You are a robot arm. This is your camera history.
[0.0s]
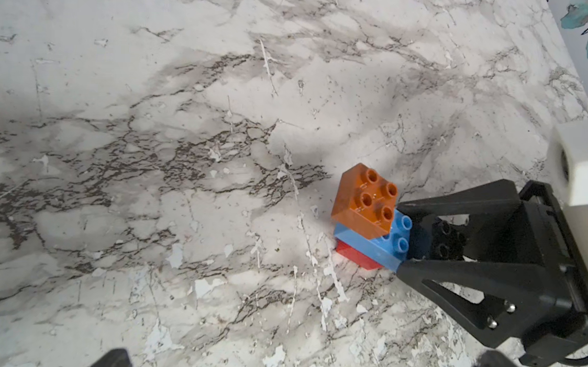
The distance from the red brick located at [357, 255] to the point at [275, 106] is 12.1 cm.
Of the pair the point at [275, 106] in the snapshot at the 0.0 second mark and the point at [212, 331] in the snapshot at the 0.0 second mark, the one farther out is the point at [275, 106] in the snapshot at the 0.0 second mark.
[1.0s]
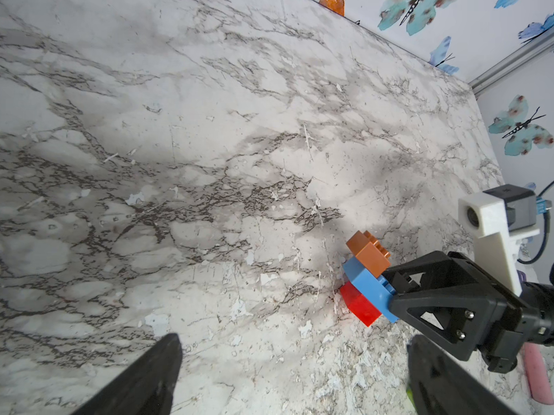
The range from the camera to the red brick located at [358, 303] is 21.9 cm.
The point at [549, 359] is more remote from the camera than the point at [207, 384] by 24.1 cm.
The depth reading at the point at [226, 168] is 23.1 cm.
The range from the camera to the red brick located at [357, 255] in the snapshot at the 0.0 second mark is 25.4 cm.
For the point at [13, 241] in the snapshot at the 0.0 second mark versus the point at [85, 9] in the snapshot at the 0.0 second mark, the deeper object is the point at [85, 9] in the snapshot at the 0.0 second mark.
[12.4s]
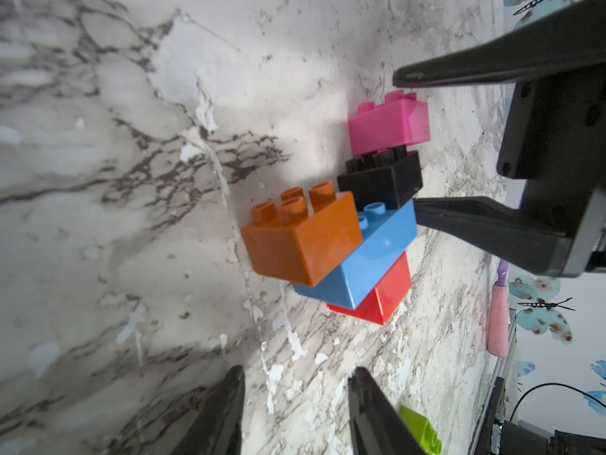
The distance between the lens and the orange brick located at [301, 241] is 7.7 cm.
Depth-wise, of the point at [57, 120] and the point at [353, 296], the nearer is the point at [57, 120].
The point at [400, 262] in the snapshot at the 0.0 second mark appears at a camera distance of 22.7 cm.
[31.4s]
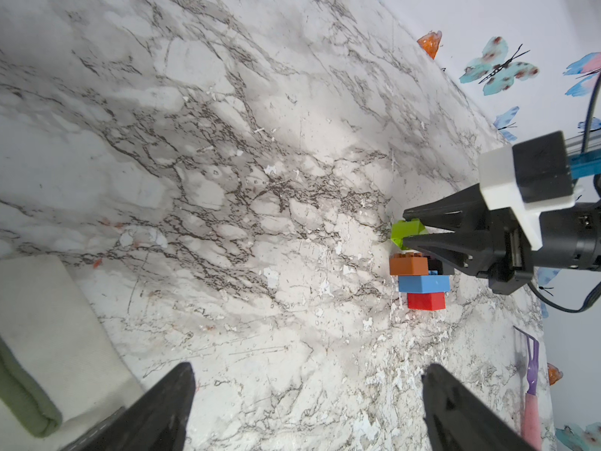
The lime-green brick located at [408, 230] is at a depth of 25.9 cm.
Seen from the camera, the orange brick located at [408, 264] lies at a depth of 28.4 cm.
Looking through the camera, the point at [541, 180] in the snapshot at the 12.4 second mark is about 12.4 cm away.
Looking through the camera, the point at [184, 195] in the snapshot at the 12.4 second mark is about 8.3 cm away.
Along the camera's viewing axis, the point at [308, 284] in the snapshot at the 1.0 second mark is 23.5 cm out.
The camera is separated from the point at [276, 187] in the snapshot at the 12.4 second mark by 10.9 cm.
